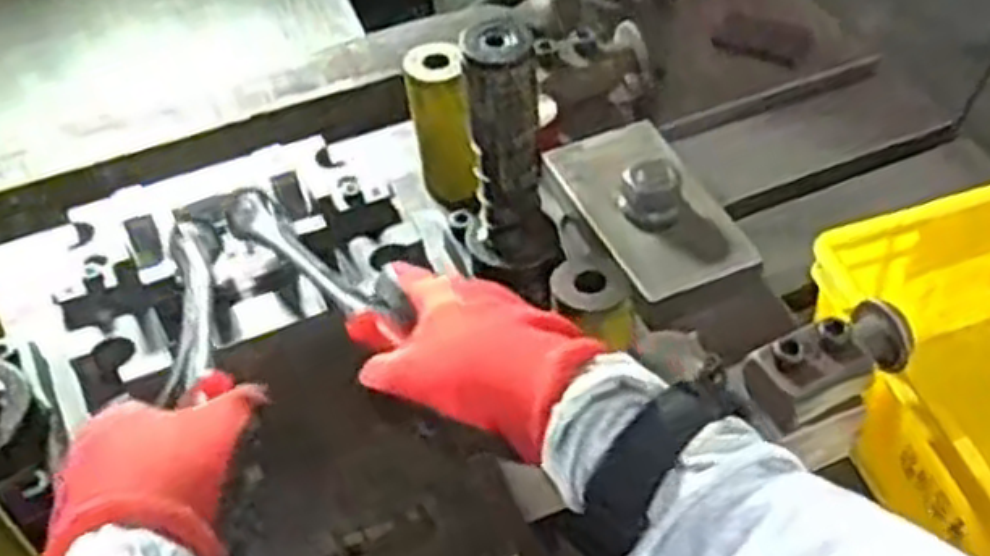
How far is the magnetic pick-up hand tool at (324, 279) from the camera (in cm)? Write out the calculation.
Edges: (230, 202), (401, 324)
Actual span parallel to the image plane ≈ 10.3 cm
Span in pixels = √((401 − 230)² + (324 − 202)²) = 210 px
Focal length ≈ 1100 px
Depth = focal length × actual span ÷ span in pixels = 1100 × 10.3 ÷ 210 = 54.0 cm
